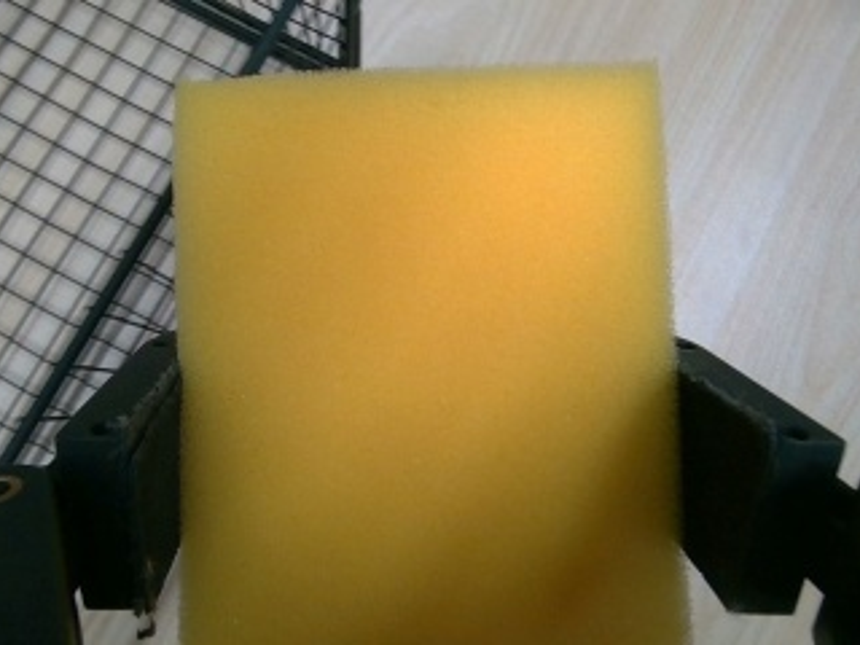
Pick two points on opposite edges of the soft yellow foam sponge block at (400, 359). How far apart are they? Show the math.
Physical span: about 6.2 cm
Edge pixels: (184, 364), (670, 354)
Apparent span = sqrt((670 - 184)^2 + (364 - 354)^2) = 486 px
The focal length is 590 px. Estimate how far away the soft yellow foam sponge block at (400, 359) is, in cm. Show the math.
Depth = focal length * physical span / apparent span = 590 * 6.2 / 486 = 7.5 cm
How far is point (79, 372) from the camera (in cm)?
19.6
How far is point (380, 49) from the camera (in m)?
0.213
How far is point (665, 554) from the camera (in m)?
0.073
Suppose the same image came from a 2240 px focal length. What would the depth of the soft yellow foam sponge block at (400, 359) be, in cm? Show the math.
Depth = focal length * physical span / apparent span = 2240 * 6.2 / 486 = 28.6 cm
